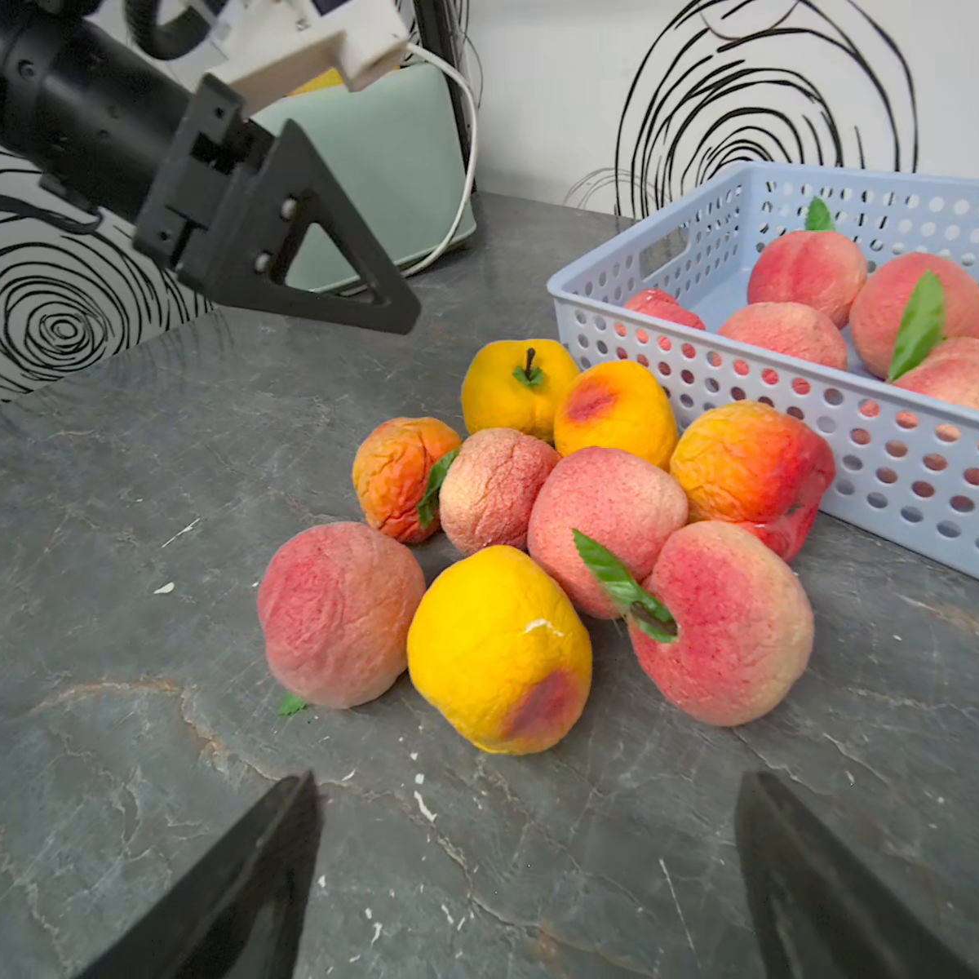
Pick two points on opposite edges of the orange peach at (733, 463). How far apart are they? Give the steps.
Real size ≈ 6.7 cm
Opposite edges: (680, 440), (819, 502)
Apparent size = sqrt((819 - 680)^2 + (502 - 440)^2) = 152 px
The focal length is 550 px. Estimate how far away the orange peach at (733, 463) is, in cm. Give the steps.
Depth = focal length * real size / apparent size = 550 * 6.7 / 152 = 24.2 cm
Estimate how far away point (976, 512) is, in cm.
23.0
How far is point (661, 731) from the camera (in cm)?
22.2
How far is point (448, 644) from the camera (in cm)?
19.1
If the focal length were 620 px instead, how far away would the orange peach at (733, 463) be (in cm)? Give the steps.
Depth = focal length * real size / apparent size = 620 * 6.7 / 152 = 27.3 cm
